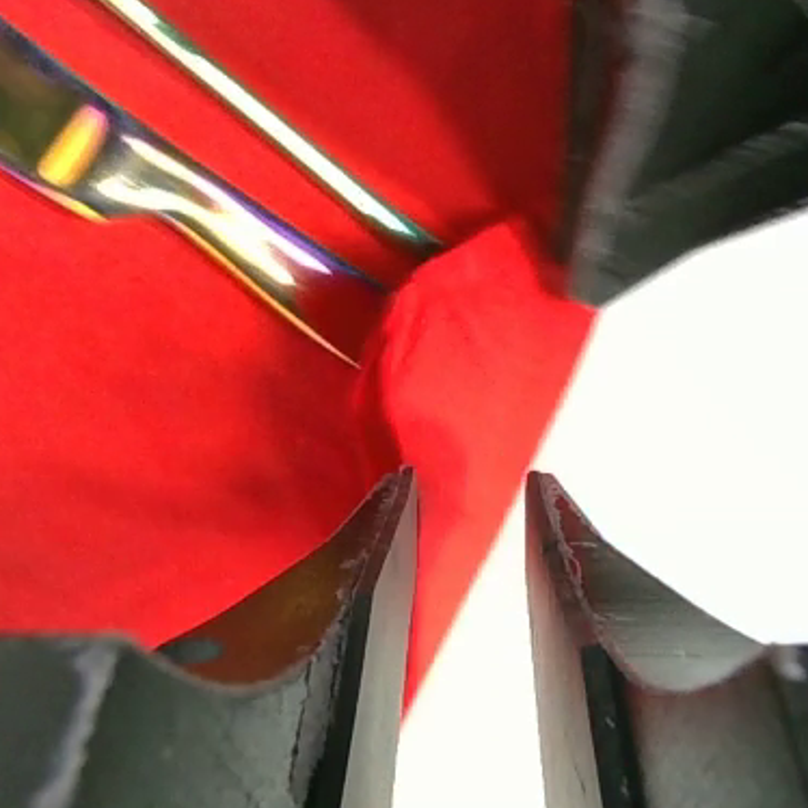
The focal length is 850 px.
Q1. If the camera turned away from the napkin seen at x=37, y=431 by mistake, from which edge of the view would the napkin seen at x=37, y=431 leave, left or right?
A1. Left.

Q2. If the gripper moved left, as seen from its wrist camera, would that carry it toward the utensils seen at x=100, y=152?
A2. Yes.

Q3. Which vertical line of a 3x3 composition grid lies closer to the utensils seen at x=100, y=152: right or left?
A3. Left.

